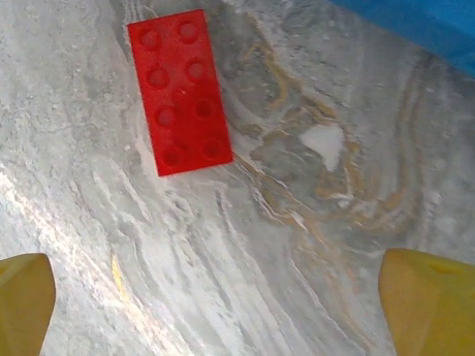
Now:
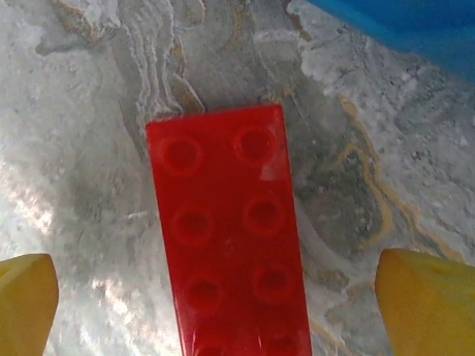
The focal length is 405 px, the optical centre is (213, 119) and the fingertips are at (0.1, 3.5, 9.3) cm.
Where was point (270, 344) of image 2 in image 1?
[206, 151]
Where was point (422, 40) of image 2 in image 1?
out of view
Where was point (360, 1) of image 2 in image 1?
out of view
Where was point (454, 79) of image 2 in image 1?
out of view
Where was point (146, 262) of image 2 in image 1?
[133, 126]
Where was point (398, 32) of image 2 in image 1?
out of view
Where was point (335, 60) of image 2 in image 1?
out of view
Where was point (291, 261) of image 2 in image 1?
[214, 96]
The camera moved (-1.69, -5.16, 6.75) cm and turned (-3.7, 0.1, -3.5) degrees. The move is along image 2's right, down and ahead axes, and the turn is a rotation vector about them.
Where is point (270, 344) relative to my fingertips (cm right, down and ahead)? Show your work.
Same point in image 1: (206, 151)
Lens distortion: small
With the camera's turn undone = (206, 151) rotated by (3.7, -0.1, 3.5) degrees = (204, 124)
Disparity in y = 124 - 344 = -220 px
Pixels from centre = 124 - 119 = 5 px
Depth = (focal length × move down - pixels from centre × move ahead) / disparity = (405 × (-5.16) - 5 × 6.75) / (-220) = (-2089.8 - 33.75) / (-220) = -2123.55 / (-220) = 9.7 cm
Right of the camera = (x - centre x) × depth / focal length = (270 - 213) × 9.7 / 405 = 1.4 cm
Down from the camera = (y - centre y) × depth / focal length = (344 - 119) × 9.7 / 405 = 5.4 cm
Offset = (right, down, depth) - fingertips = (1.4, 5.4, 9.7) - (0.1, 3.5, 9.3) = (1.3, 1.9, 0.4) cm
If I closed now, would that point be between the fingertips? no
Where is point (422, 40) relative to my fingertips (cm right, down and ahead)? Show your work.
Same point in image 1: out of view, so can't triangulate
Estimated depth ≈ 7.5 cm
Right of the camera = (x - centre x) × depth / focal length = (422 - 213) × 7.5 / 405 = 3.9 cm
Down from the camera = (y - centre y) × depth / focal length = (40 - 119) × 7.5 / 405 = -1.5 cm
Offset = (right, down, depth) - fingertips = (3.9, -1.5, 7.5) - (0.1, 3.5, 9.3) = (3.8, -5.0, -1.8) cm
If I closed now, would that point be between the fingertips? no
